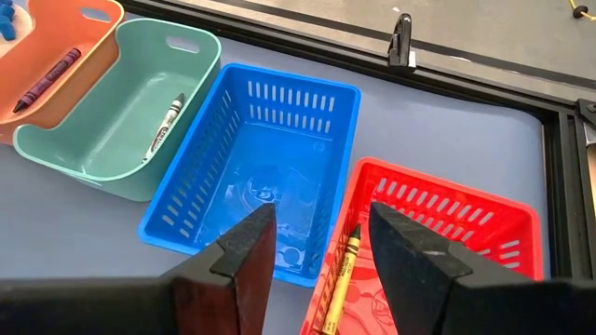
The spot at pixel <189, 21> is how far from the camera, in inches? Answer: It's about 13.9 in away.
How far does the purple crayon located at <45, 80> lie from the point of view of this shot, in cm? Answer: Somewhere near 29.1 cm.
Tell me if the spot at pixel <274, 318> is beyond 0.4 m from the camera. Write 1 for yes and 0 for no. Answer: 0
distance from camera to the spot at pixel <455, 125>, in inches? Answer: It's roughly 11.3 in from the lens.
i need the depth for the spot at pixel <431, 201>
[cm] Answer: Roughly 20.8 cm.
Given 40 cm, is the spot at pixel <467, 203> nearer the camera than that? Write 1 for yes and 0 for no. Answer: 1
